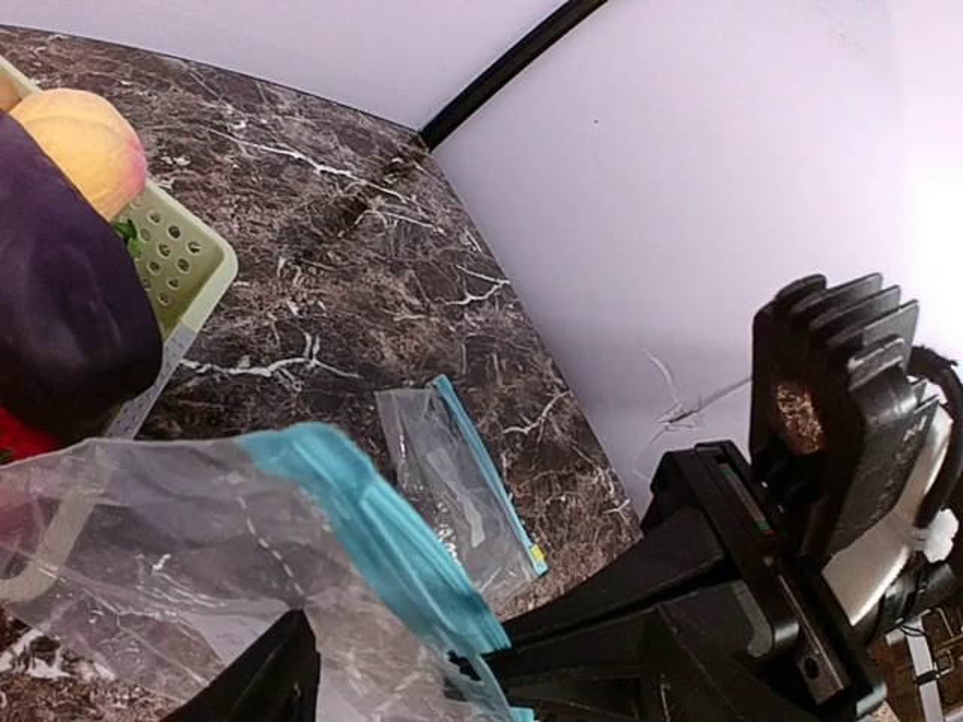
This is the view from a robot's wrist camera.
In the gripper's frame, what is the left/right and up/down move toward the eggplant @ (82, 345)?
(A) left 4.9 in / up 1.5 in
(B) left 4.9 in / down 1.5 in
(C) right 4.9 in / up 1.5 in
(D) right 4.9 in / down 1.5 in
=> A
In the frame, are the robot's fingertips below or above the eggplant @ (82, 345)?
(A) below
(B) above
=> A
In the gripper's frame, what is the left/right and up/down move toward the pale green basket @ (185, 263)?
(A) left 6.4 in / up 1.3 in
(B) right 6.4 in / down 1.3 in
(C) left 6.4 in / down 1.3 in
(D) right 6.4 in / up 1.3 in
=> A
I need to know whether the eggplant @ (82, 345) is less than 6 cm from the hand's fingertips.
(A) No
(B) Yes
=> A
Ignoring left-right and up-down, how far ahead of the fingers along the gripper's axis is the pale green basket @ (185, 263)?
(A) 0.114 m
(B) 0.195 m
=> B
